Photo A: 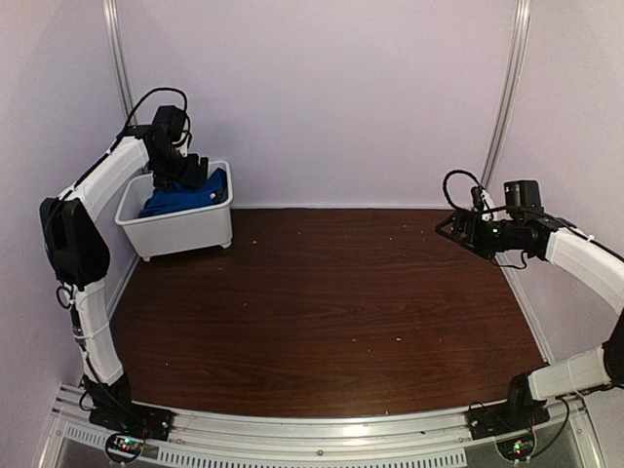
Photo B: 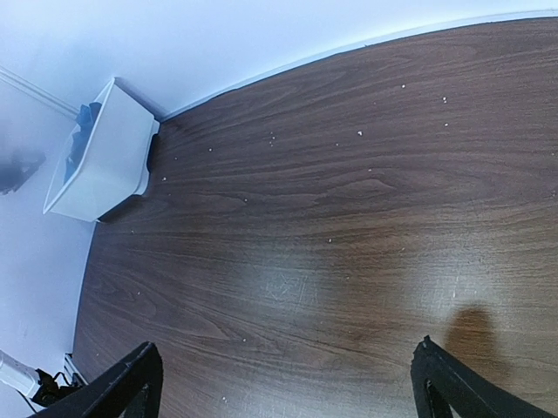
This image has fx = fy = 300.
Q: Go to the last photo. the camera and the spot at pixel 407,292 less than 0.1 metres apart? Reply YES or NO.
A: NO
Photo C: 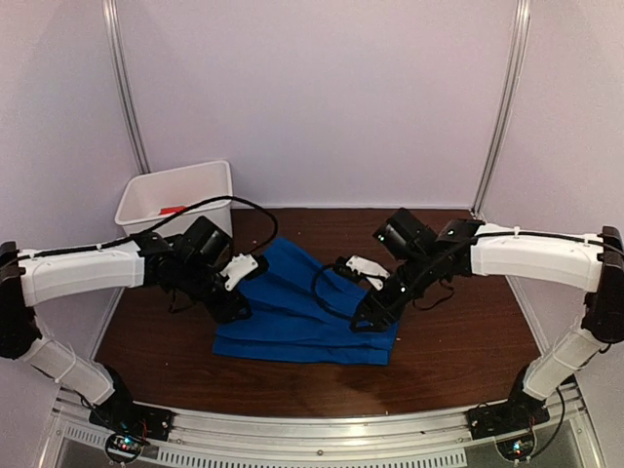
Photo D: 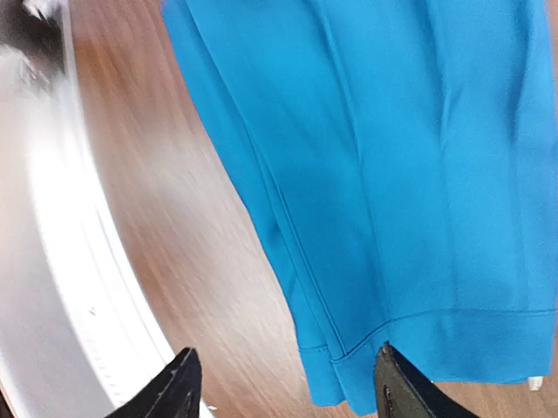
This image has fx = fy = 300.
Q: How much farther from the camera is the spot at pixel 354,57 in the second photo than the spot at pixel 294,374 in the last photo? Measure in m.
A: 0.19 metres
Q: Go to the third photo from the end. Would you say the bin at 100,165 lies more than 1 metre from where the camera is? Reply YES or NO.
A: NO
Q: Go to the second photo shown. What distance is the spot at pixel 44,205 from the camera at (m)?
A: ~0.63 metres
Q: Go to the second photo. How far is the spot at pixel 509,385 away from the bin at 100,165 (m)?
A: ~0.69 metres
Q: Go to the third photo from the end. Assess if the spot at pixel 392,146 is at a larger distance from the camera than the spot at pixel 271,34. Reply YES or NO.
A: NO
